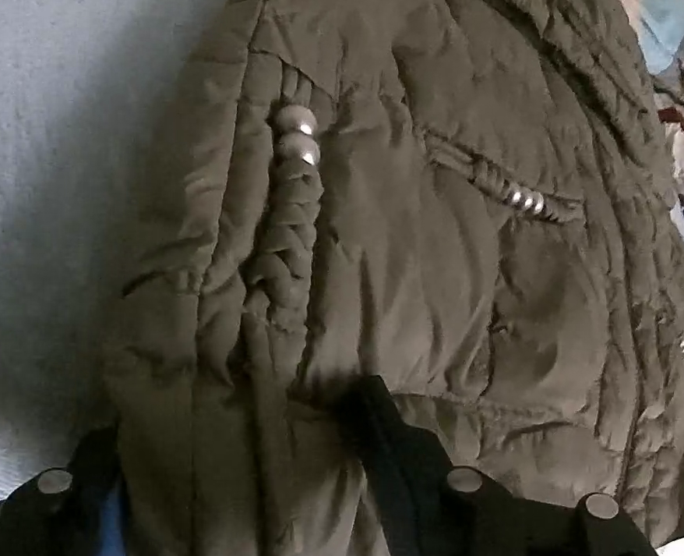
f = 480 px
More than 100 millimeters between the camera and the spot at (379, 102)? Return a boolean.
true

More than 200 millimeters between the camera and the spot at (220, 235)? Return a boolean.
false

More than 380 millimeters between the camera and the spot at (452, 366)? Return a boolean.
false

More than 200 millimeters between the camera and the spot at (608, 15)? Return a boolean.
true

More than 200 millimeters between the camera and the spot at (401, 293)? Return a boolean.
false

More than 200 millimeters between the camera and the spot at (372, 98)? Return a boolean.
false

